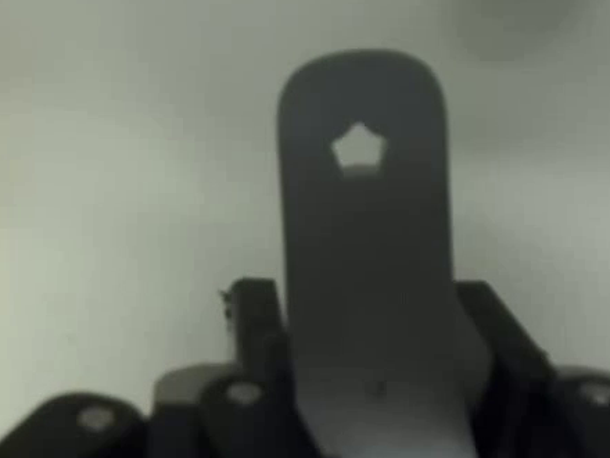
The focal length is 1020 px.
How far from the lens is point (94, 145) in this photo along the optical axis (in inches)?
8.57

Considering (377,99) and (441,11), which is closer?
(377,99)

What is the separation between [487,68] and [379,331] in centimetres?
8.4

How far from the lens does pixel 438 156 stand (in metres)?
0.14

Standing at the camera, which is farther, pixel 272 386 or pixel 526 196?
pixel 526 196

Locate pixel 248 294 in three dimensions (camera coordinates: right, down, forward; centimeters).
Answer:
(-0.9, 1.0, 16.0)

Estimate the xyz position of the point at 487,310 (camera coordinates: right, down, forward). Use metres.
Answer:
(0.027, 0.012, 0.160)

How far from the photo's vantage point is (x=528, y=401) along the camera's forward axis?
0.455 ft

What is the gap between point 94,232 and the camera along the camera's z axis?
0.731ft

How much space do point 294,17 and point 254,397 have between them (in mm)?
105

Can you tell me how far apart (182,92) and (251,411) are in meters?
0.10

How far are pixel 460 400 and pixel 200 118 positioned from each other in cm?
9.4

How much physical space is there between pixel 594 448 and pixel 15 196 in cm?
14.6

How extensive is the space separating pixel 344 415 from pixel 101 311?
3.83 inches

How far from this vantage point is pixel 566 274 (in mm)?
219

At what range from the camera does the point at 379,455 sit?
0.14 meters

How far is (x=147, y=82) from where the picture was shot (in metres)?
0.21

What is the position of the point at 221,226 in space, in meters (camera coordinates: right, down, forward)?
(-0.018, 0.000, 0.221)

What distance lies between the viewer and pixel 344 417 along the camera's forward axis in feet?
0.47

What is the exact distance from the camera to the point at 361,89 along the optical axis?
13.9cm
